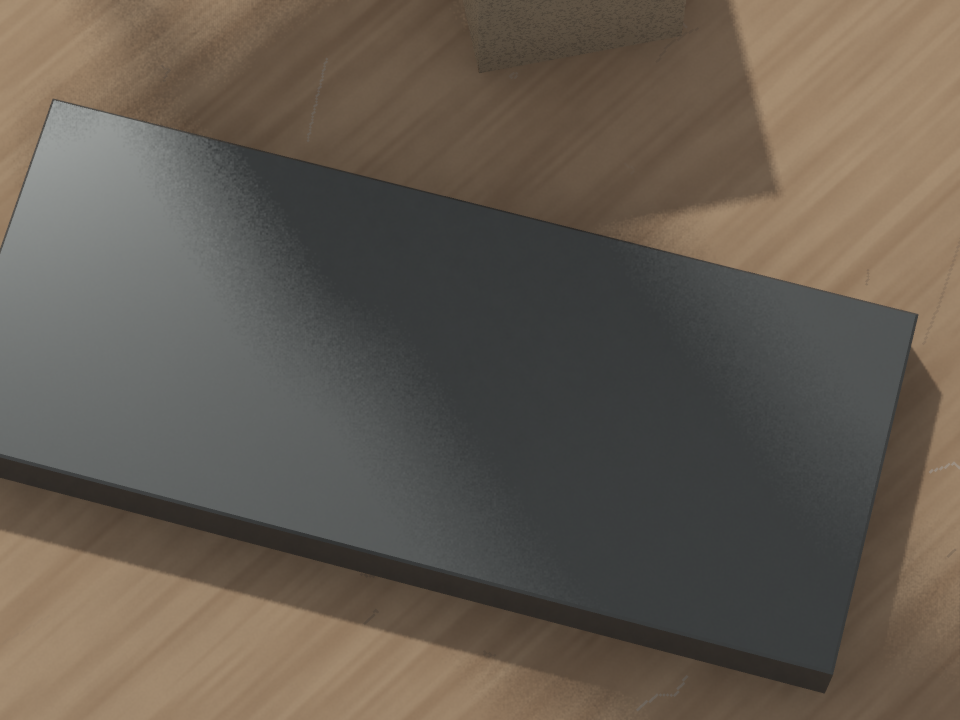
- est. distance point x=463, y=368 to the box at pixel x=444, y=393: 0.9 cm
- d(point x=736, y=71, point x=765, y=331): 9.3 cm
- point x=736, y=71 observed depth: 88.9 cm
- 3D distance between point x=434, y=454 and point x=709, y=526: 7.7 cm
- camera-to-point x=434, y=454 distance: 82.5 cm
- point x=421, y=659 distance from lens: 82.9 cm
